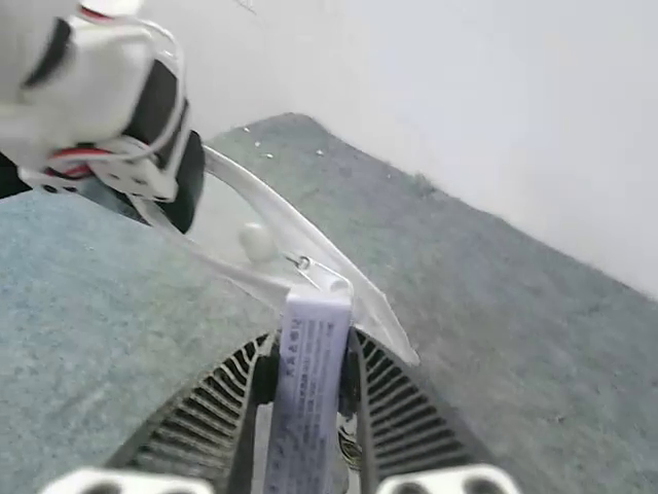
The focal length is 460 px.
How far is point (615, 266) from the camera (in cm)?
42.6
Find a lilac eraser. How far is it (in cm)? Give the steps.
Position in the image: (307, 397)
Endpoints: (276, 389), (337, 395)
Size in pixels = √((337 - 276)² + (395 - 389)²) = 61 px
Real size ≈ 1.6 cm
Depth = focal length · real size / size in pixels = 460 · 1.6 / 61 = 12.1 cm
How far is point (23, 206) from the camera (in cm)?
49.4
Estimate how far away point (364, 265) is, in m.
0.431
